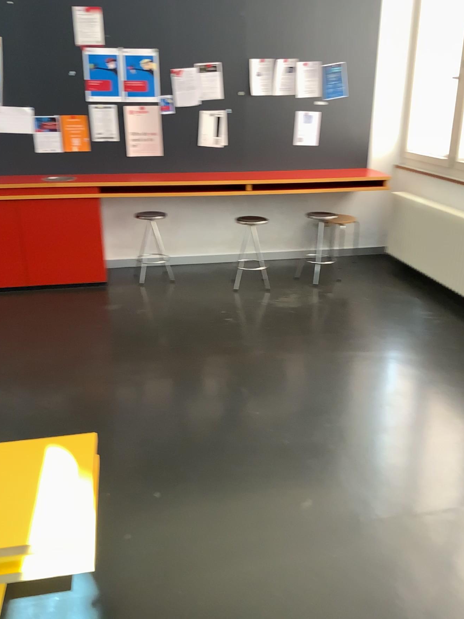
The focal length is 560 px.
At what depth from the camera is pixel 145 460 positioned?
101 inches

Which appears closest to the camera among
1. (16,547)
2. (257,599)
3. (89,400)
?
(16,547)

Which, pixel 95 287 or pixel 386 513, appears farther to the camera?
pixel 95 287

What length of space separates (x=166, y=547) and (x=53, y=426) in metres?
1.03

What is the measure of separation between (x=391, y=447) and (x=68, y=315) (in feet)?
8.46

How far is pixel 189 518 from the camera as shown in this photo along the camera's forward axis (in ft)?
7.27

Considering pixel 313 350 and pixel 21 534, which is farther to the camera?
pixel 313 350

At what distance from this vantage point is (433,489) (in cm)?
238

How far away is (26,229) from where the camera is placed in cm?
462

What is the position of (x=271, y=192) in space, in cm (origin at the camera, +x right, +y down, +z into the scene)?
(34, -103, 492)

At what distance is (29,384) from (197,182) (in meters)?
2.33

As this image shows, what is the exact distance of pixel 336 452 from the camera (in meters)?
2.62

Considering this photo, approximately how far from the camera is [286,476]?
2.46 m

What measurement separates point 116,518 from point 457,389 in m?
2.02

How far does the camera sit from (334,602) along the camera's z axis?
6.07 ft

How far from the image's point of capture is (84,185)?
459 cm

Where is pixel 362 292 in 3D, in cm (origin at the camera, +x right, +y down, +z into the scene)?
(110, -14, 471)

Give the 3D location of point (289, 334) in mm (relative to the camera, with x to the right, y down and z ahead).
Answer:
(398, 174, 3892)

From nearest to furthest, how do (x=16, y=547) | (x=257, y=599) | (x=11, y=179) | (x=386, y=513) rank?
(x=16, y=547)
(x=257, y=599)
(x=386, y=513)
(x=11, y=179)

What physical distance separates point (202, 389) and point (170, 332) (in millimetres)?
844

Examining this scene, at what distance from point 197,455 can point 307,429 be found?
0.58 metres

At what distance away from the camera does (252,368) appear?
135 inches

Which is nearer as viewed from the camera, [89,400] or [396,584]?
[396,584]
